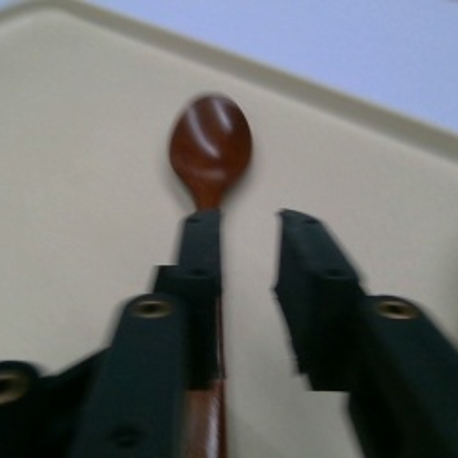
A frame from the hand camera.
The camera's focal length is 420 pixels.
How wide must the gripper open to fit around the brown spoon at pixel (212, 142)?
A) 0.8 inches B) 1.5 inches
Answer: B) 1.5 inches
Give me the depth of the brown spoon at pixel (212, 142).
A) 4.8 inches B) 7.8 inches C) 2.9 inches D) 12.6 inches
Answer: B) 7.8 inches
